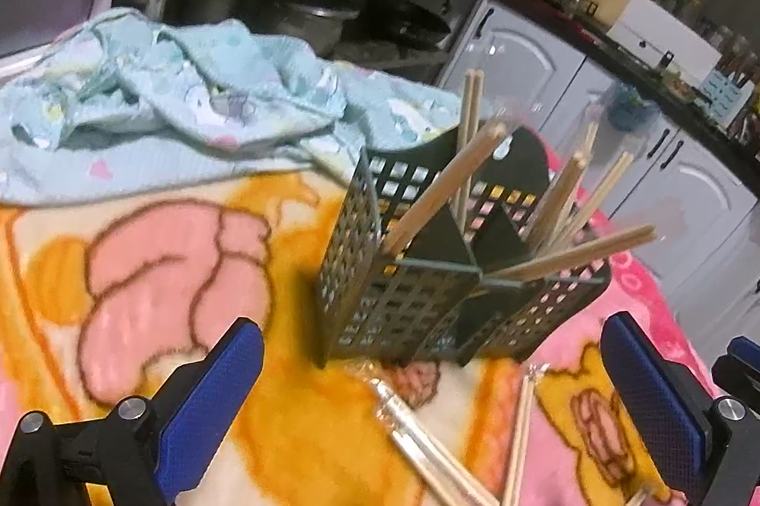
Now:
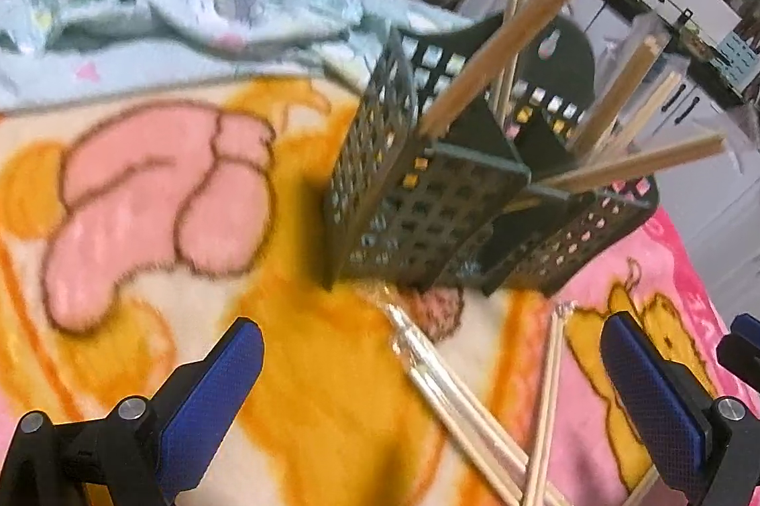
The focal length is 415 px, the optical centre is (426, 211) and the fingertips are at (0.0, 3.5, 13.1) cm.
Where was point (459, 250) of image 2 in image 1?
[431, 333]
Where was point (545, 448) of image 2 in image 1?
[515, 493]
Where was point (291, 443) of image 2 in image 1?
[293, 492]
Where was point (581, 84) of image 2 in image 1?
[537, 173]
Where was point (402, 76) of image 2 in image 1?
[369, 201]
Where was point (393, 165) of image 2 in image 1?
[366, 273]
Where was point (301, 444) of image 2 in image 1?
[301, 492]
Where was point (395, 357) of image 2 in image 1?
[379, 422]
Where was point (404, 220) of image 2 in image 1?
[381, 312]
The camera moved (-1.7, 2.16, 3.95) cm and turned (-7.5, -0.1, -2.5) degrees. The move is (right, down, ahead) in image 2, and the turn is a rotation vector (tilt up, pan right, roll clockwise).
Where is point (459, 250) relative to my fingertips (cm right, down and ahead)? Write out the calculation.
In image 1: (431, 333)
Lens distortion: small
With the camera's turn undone = (431, 333) rotated by (7.5, 0.1, 2.5) degrees = (428, 276)
Parallax in x = 428 - 459 = -31 px
Pixels from centre = 428 - 426 = 2 px
Depth = (focal length * move right - pixels from centre * move ahead) / parallax = (415 * (-1.7) - 2 * 3.95) / (-31) = (-705.5 - 7.9) / (-31) = -713.4 / (-31) = 23.0 cm
Right of the camera = (x - centre x) * depth / focal length = (459 - 426) * 23.0 / 415 = 1.8 cm
Down from the camera = (y - centre y) * depth / focal length = (250 - 211) * 23.0 / 415 = 2.2 cm
From the fingertips = (right, down, depth) - fingertips = (1.8, 2.2, 23.0) - (0.0, 3.5, 13.1) = (1.8, -1.3, 9.9) cm
If I closed now, would that point be between the fingertips? no
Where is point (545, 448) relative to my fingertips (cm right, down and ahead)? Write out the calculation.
In image 1: (515, 493)
Lens distortion: too large to triangulate
Depth by eye ≈ 20.0 cm
Right of the camera ≈ 6.7 cm
Down from the camera ≈ 13.4 cm
From the fingertips = (right, down, depth) - fingertips = (6.7, 13.4, 20.0) - (0.0, 3.5, 13.1) = (6.7, 9.9, 6.9) cm
If I closed now, would that point be between the fingertips? no
